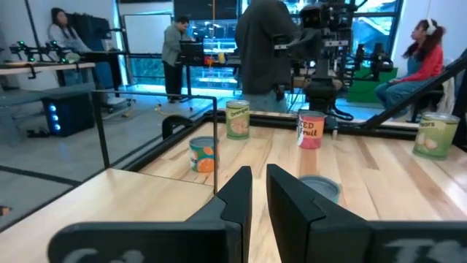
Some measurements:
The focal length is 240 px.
Query: What's the overall length of the can at pixel x=438, y=123?
[1] 2.6 inches
[2] 4.2 inches
Result: 2
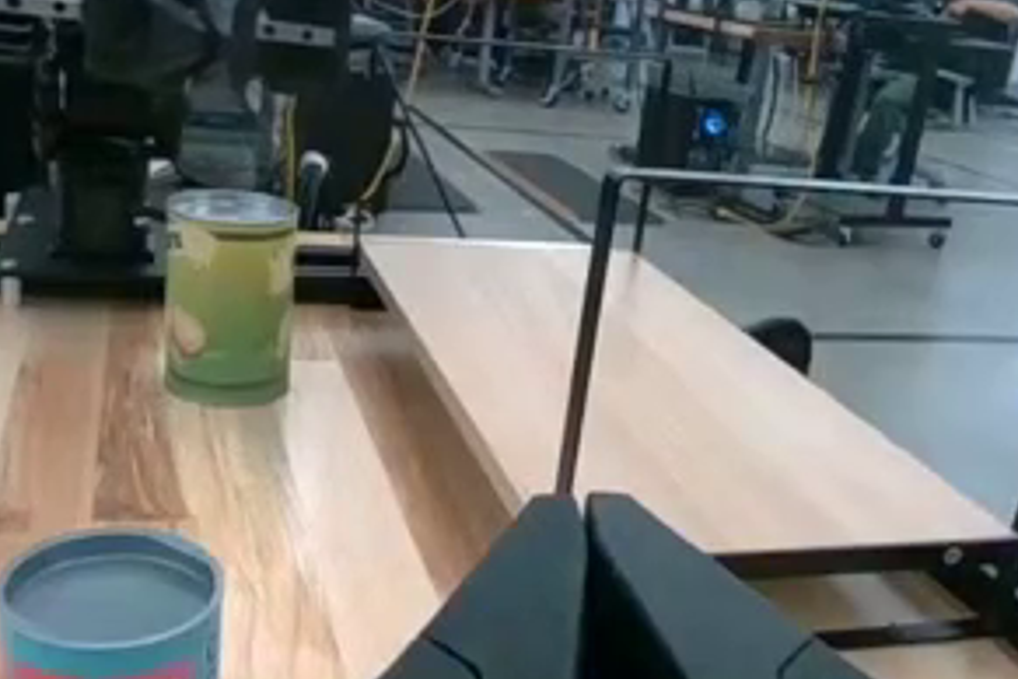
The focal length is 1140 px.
Query: What's the overall length of the green can at pixel x=232, y=229?
[1] 1.2 inches
[2] 4.4 inches
[3] 2.8 inches
[4] 1.8 inches
Result: 2
